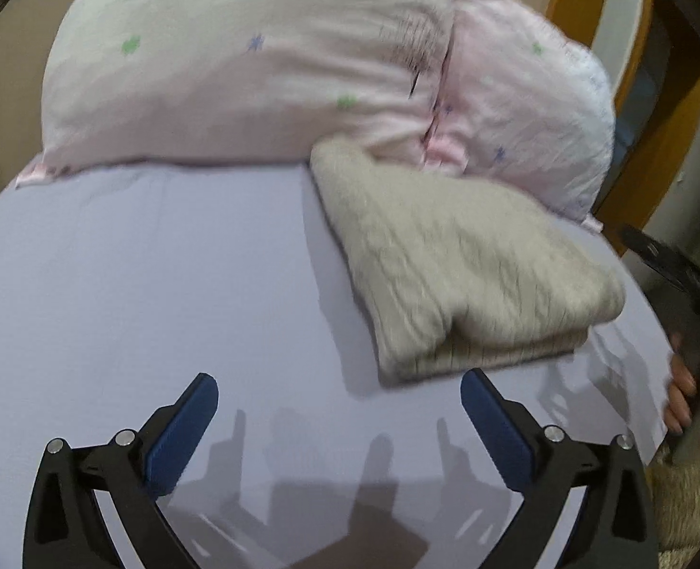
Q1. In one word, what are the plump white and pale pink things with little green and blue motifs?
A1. Pillows

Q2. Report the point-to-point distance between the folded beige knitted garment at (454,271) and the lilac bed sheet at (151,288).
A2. 19.5 centimetres

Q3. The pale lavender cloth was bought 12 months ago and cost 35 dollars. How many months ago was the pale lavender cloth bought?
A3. It was bought 12 months ago.

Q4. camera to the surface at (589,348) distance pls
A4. 25.9 centimetres

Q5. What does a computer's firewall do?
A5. Filters network traffic

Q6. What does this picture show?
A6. A folded beige cable-knit garment lies on a bed with a pale lavender sheet and pillows, with dark gripper jaws in the foreground.

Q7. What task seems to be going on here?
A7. Folding a knitted garment

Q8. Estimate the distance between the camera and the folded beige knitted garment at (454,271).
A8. 15.4 centimetres

